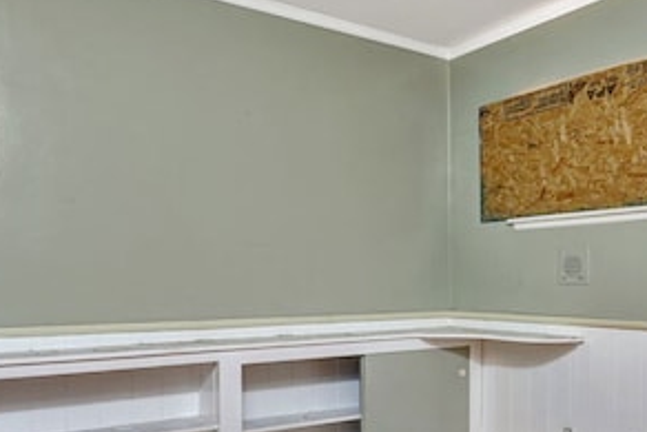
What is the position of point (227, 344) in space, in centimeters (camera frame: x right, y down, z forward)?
(-45, 63, 320)

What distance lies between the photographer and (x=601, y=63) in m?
3.37

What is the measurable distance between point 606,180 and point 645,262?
0.48 m

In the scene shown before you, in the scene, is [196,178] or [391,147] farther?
[391,147]

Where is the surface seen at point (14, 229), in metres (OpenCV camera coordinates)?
(-1.34, 0.07, 3.07)

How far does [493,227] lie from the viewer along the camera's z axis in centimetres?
402

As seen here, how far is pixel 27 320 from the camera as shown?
305cm

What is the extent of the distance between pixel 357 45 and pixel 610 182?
1726 mm

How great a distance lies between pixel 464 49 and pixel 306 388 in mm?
2390

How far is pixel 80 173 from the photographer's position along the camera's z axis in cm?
323

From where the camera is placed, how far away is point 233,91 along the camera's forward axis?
3656mm

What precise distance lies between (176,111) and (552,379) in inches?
97.1

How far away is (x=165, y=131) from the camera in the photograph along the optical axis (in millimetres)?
3446

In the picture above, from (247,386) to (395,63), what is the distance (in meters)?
2.19

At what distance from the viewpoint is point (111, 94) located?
3.33m

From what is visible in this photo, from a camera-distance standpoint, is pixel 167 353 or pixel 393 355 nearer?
pixel 167 353

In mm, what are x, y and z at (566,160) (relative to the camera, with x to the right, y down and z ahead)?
(1334, -298, 3507)

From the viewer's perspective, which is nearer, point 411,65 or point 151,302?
point 151,302

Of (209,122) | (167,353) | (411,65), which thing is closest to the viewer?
(167,353)

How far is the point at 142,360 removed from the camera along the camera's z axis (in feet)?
9.74

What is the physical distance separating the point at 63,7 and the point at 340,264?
1890mm

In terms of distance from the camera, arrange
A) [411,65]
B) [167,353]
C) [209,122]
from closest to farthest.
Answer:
[167,353] < [209,122] < [411,65]

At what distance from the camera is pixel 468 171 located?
4.23 metres
